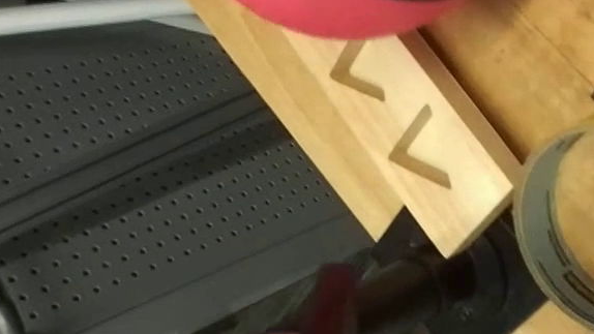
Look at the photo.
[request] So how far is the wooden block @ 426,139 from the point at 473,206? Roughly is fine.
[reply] 3 cm
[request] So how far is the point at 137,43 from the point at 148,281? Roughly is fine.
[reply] 39 cm
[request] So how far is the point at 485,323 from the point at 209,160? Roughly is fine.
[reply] 83 cm
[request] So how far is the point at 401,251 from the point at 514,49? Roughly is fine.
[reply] 12 cm
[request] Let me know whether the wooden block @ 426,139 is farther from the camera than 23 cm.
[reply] Yes
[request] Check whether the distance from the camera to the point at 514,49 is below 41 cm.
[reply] Yes
